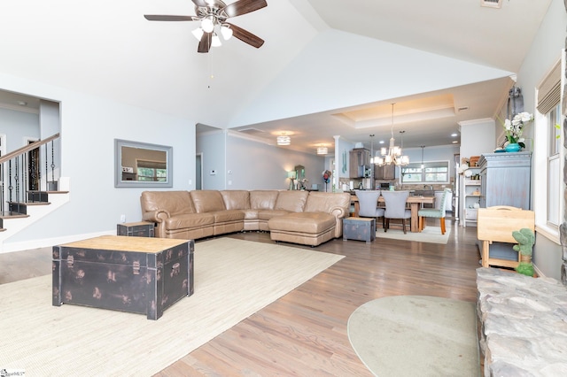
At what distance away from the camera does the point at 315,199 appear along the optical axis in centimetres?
568

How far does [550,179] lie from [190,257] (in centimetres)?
376

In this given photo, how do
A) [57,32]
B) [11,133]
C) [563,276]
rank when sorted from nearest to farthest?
1. [563,276]
2. [57,32]
3. [11,133]

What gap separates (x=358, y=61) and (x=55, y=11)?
4.96 meters

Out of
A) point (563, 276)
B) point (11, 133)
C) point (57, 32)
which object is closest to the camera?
point (563, 276)

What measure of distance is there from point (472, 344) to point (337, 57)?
5406mm

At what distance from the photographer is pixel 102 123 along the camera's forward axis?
512 centimetres

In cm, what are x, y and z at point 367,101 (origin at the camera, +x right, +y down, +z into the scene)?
(171, -178, 532)

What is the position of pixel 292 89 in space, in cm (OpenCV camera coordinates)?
(23, -243, 641)

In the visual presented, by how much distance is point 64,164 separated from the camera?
4.62 metres

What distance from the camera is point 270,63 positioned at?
6.10 metres

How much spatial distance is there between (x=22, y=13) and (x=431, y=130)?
9027mm

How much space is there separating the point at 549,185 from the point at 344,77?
3.96 metres

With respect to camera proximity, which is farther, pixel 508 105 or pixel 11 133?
pixel 11 133

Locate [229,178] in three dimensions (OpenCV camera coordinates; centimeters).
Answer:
(-168, -31, 802)

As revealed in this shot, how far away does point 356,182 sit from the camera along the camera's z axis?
10445 mm

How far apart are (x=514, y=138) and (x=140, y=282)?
4.40 metres

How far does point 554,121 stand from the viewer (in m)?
2.73

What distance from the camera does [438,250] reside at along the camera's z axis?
13.9ft

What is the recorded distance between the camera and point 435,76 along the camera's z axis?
15.0 ft

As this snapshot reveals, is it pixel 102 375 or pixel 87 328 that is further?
pixel 87 328

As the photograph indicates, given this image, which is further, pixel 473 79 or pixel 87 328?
pixel 473 79

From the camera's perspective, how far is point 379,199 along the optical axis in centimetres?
634
